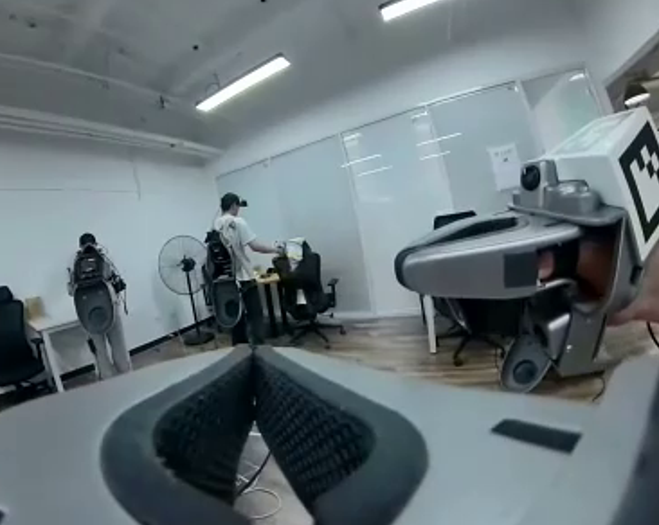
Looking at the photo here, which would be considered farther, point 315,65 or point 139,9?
point 315,65

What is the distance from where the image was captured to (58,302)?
1926mm

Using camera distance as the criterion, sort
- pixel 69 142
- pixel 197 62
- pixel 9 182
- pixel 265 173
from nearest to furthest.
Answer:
pixel 9 182 < pixel 69 142 < pixel 197 62 < pixel 265 173

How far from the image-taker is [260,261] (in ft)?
12.737

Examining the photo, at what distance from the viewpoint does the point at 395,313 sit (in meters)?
3.425

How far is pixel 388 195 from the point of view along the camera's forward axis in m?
3.218

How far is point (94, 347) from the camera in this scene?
1.682 metres

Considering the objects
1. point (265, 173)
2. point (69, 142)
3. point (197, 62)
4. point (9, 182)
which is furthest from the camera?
point (265, 173)

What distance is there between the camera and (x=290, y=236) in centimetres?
368.1

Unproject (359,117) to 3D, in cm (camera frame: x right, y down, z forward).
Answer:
(43.8, -175.8, 312.7)

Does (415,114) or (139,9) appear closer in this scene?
(139,9)

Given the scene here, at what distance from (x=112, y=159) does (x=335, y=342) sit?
3482 mm

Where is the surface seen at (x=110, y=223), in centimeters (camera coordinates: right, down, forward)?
(-255.3, -39.1, 249.4)

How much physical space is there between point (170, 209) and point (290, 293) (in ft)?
7.009

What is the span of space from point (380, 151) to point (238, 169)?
2.086 metres

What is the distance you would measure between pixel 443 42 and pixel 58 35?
171.99 inches

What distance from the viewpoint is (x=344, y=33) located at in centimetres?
273.9

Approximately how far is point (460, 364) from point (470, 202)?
5.645ft

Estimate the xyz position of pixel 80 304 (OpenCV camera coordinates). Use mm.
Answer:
(-1881, 419, 1546)

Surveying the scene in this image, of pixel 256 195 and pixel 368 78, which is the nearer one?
pixel 368 78

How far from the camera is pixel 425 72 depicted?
9.161ft

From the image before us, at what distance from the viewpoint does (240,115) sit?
3.556 metres

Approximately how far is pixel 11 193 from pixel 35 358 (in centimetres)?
168.0
